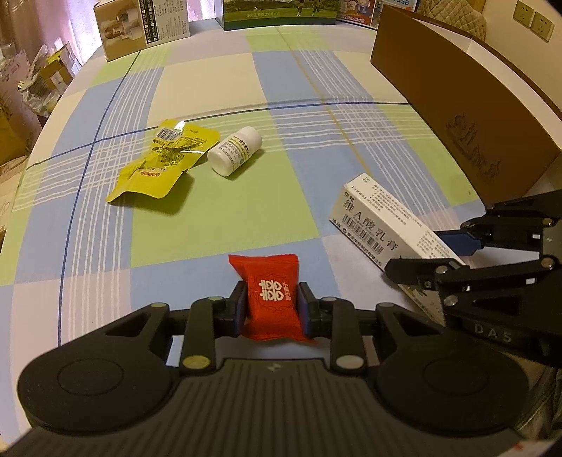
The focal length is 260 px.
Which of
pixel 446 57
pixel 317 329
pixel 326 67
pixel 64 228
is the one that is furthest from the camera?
pixel 326 67

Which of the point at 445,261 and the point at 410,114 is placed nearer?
the point at 445,261

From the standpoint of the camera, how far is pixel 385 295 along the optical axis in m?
0.170

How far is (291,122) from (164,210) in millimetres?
158

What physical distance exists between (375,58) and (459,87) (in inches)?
7.59

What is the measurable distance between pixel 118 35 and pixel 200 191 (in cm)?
42.1

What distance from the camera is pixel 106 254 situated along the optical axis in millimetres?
178

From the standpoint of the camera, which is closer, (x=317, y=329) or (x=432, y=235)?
(x=317, y=329)

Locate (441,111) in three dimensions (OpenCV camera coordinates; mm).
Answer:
(204, -136, 251)

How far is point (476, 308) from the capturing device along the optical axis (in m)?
0.079

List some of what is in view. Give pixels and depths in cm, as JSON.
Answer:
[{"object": "white pill bottle", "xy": [235, 151], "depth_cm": 20.7}]

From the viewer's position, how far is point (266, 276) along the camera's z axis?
14.5 centimetres

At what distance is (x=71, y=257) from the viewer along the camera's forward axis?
0.173 m

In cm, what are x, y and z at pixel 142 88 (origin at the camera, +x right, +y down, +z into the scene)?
(-18.9, -19.3, 30.4)

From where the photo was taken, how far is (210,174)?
22.3cm

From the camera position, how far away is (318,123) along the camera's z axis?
26.7 cm

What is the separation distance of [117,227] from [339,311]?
187 mm

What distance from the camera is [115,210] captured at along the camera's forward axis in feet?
0.655
